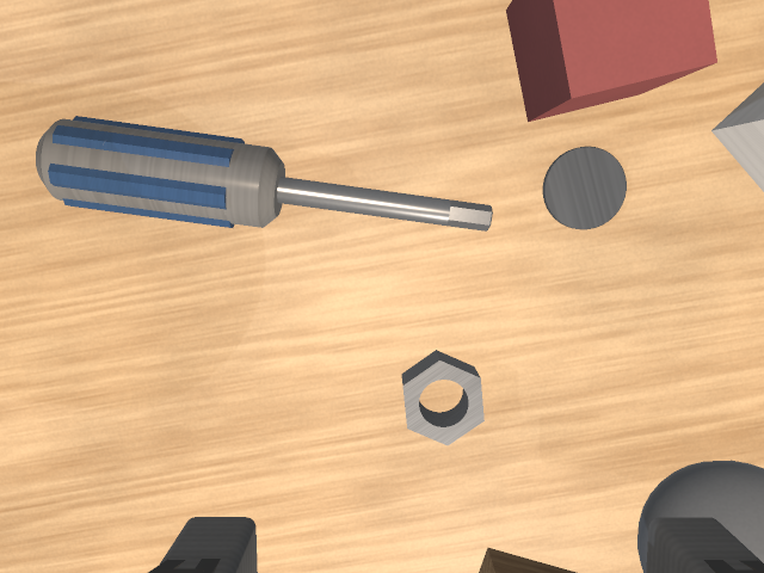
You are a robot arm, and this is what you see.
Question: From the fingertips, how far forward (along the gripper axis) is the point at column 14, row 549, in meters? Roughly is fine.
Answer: 0.06 meters.

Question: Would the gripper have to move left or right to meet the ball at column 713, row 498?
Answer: Right.

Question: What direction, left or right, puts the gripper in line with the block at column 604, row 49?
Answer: Right.

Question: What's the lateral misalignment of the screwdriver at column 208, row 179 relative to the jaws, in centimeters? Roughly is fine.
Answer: Left 5 centimeters.

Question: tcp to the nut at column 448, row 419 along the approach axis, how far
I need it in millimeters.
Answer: 58 millimeters.

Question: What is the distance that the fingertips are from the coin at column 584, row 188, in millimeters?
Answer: 93 millimeters.

